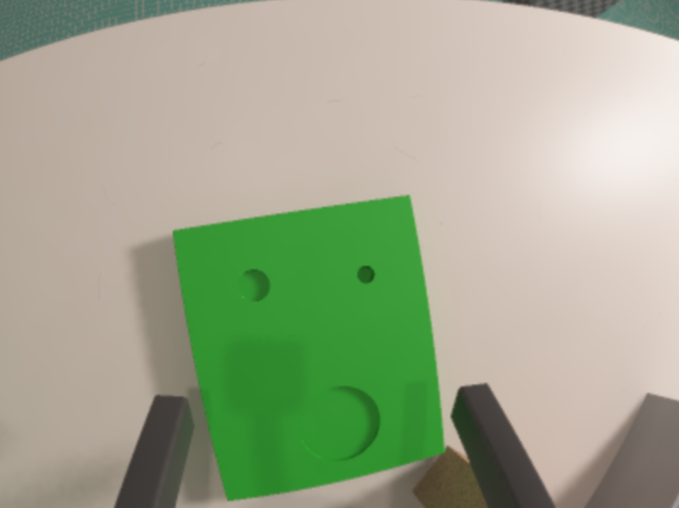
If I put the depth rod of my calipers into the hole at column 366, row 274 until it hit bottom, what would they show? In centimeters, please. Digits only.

0.6

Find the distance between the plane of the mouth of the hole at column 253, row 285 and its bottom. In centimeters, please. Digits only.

0.4

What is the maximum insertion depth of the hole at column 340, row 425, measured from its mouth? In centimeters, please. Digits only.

0.3

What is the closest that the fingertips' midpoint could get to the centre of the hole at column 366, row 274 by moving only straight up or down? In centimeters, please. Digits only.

6.1

